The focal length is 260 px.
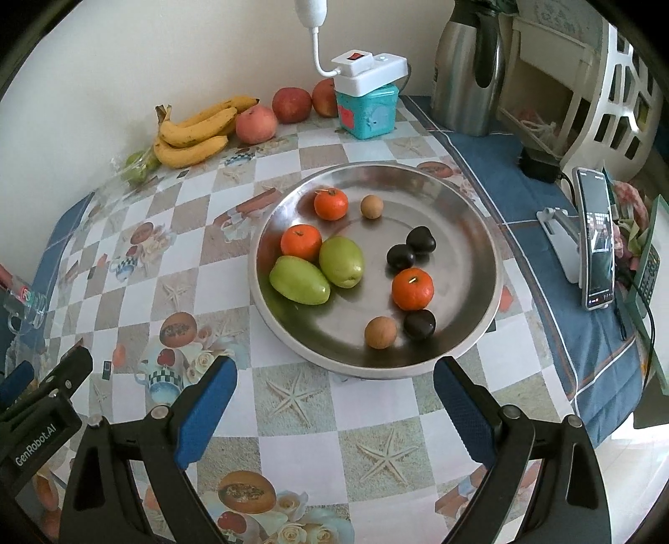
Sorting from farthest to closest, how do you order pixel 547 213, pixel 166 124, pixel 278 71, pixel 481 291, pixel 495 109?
pixel 278 71 > pixel 166 124 > pixel 495 109 > pixel 547 213 > pixel 481 291

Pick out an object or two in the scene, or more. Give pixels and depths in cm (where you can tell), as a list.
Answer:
- kettle (468,71)
- steel tray (481,234): 21.5 cm

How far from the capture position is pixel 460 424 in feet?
0.26

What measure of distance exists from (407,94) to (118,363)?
69.2 centimetres

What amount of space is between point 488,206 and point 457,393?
0.27m

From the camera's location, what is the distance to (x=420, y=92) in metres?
0.42

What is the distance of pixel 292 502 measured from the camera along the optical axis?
0.476ft

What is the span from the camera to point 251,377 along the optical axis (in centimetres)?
20.3

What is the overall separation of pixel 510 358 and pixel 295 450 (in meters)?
0.20

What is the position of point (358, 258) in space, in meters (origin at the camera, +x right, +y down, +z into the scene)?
(0.020, -0.024, 0.209)

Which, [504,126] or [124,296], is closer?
[124,296]

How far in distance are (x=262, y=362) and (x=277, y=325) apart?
0.148ft

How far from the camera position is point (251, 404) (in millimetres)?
192

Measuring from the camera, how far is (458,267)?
0.23 m

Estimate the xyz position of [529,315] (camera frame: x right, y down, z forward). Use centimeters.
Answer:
(19.4, 2.7, 19.8)

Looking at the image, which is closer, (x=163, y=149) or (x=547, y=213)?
(x=547, y=213)

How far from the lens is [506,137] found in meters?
0.35

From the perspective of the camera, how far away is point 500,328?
19.8cm
